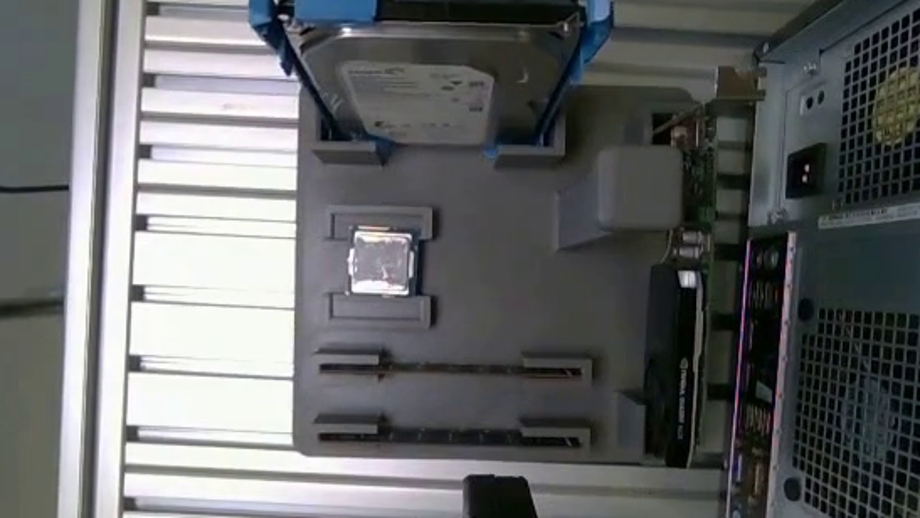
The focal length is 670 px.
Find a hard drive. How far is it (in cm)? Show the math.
Location: (417, 58)
Edge pixels: (273, 48), (582, 66)
Apparent size = √((582 − 273)² + (66 − 48)²) = 310 px
Physical size ≈ 11.0 cm
Depth = focal length × physical size / apparent size = 670 × 11.0 / 310 = 23.8 cm
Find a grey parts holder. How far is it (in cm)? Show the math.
Location: (510, 360)
Edge pixels: (477, 456), (482, 153)
Apparent size = √((482 − 477)² + (456 − 153)²) = 303 px
Physical size ≈ 16.4 cm
Depth = focal length × physical size / apparent size = 670 × 16.4 / 303 = 36.3 cm
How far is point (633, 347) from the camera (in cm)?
36.3
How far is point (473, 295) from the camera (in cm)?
36.1
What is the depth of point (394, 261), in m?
0.349
